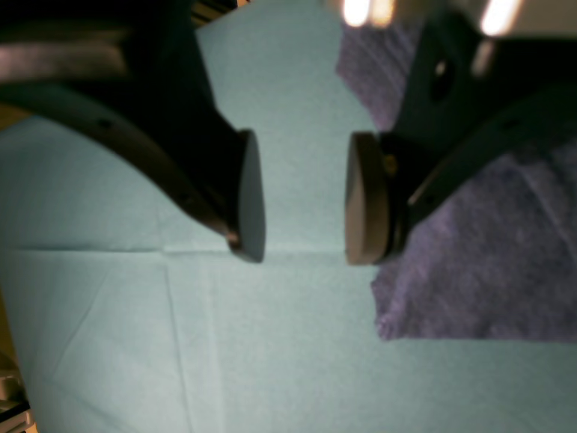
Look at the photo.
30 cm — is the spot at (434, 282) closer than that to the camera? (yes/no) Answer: yes
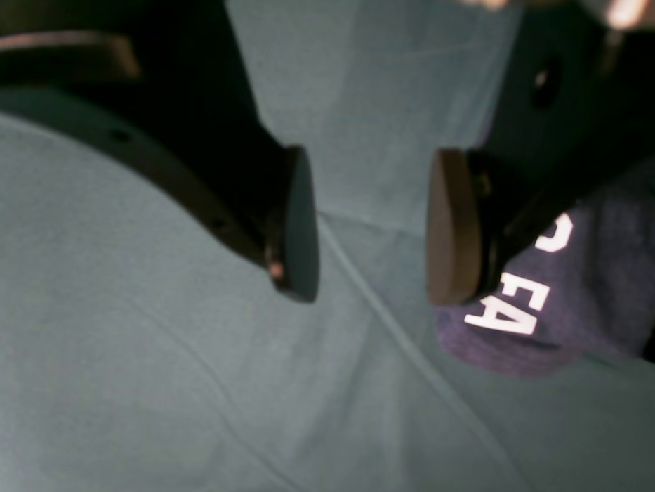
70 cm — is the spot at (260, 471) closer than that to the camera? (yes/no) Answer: yes
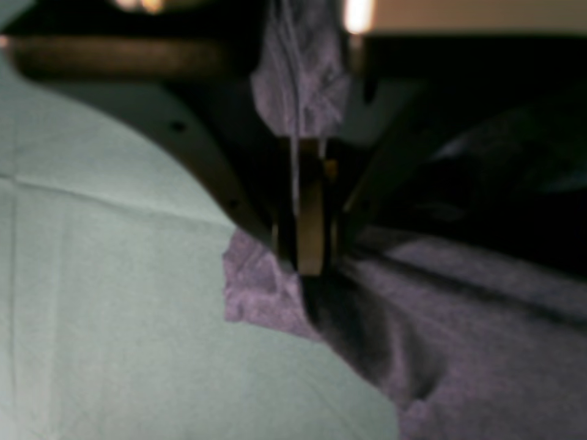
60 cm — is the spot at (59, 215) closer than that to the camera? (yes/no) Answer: yes
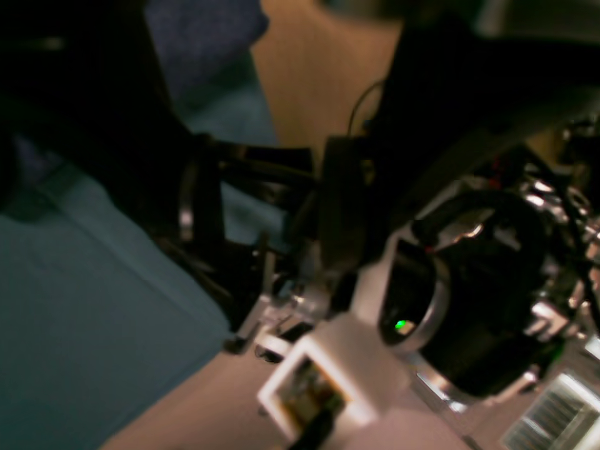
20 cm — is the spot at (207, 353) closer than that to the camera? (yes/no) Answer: no
